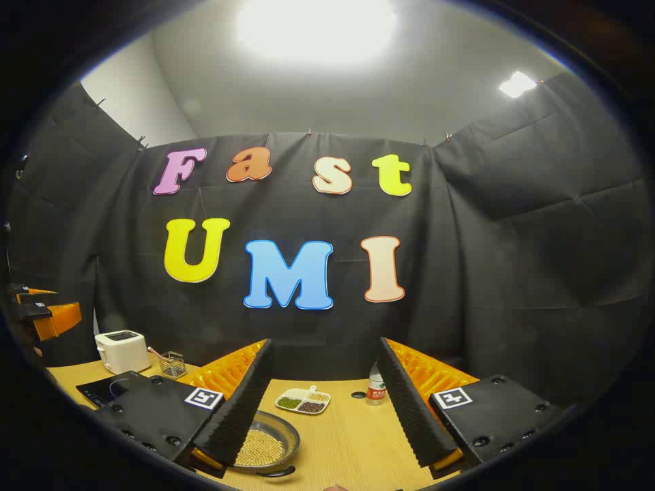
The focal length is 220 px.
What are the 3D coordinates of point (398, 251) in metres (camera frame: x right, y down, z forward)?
(0.306, 0.028, 0.912)

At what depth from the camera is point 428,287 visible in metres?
0.84

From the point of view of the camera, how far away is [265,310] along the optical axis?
0.81 meters

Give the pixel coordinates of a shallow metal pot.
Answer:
(263,447)

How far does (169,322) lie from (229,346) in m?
0.32

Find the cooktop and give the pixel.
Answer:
[101, 389]

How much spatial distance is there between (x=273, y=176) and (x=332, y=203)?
0.33 meters

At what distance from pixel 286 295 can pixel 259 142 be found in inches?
36.41

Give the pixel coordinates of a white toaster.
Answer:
(122, 349)

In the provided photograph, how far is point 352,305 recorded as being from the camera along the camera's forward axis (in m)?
0.84

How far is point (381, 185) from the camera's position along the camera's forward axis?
1.01 m

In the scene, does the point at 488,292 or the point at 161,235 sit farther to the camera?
the point at 161,235

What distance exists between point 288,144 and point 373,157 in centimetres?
45.9

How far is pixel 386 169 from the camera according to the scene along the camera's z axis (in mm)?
1042

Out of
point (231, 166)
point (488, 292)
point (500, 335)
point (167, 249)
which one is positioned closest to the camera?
point (500, 335)

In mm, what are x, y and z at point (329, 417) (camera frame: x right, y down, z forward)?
(7, 572, 456)

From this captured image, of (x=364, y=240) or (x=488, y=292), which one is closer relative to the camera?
(x=488, y=292)

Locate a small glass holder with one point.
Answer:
(172,363)

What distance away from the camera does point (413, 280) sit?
2.895 feet

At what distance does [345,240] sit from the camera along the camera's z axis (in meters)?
0.92

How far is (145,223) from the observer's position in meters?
0.84

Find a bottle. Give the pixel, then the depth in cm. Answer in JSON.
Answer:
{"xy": [374, 389], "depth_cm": 51.8}
